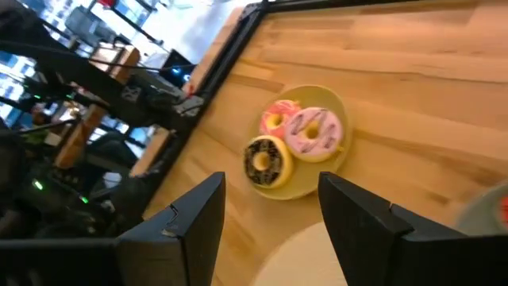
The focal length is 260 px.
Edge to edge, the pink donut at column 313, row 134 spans 79 mm.
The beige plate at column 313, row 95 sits 424 mm from the camera.
